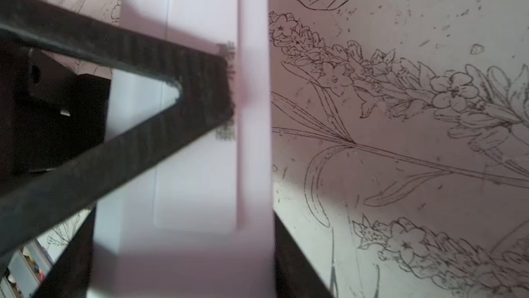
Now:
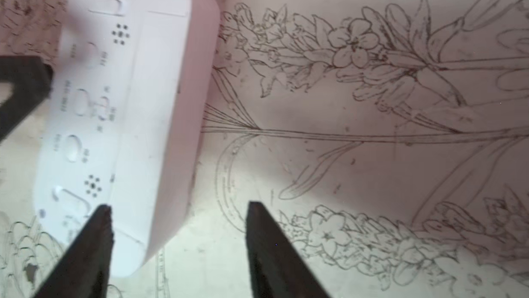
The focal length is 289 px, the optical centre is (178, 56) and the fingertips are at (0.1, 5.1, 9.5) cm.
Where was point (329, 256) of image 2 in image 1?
[405, 263]
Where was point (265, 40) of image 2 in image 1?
[371, 73]
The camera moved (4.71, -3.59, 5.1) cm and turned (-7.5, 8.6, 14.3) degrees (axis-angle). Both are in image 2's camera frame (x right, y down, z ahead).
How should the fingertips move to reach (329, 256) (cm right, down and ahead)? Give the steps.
In image 1: (405, 263)
Lens distortion: small
Corrected for the turn = (405, 263) rotated by (7.5, -8.6, -14.3) degrees = (362, 148)
Parallax in y = 148 − 256 = -108 px
Pixels from centre = 148 − 56 = 92 px
Depth = (focal length × move down − pixels from centre × move ahead) / parallax = (289 × (-3.59) − 92 × 5.1) / (-108) = (-1037.51 − 469.2) / (-108) = -1506.71 / (-108) = 14.0 cm
Right of the camera ≈ 7.3 cm
Down from the camera ≈ 9.0 cm
From the fingertips = (right, down, depth) − fingertips = (7.3, 9.0, 14.0) − (0.1, 5.1, 9.5) = (7.2, 3.9, 4.5) cm
Would closing now pinch that exact spot? no
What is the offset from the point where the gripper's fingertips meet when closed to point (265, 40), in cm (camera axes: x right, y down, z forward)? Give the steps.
In image 1: (371, 73)
Lens distortion: small
Corrected for the turn = (371, 73) rotated by (7.5, -8.6, -14.3) degrees = (309, -4)
Parallax in x = 309 − 265 = 44 px
Pixels from centre = 309 − 178 = 131 px
Depth = (focal length × move right − pixels from centre × move ahead) / parallax = (289 × 4.71 − 131 × 5.1) / 44 = (1361.19 − 668.1) / 44 = 693.09 / 44 = 15.8 cm
Right of the camera = (x − centre x) × depth / focal length = (265 − 178) × 15.8 / 289 = 4.8 cm
Down from the camera = (y − centre y) × depth / focal length = (40 − 56) × 15.8 / 289 = -0.9 cm
From the fingertips = (right, down, depth) − fingertips = (4.8, -0.9, 15.8) − (0.1, 5.1, 9.5) = (4.7, -6.0, 6.3) cm
Would closing now pinch that exact spot? no
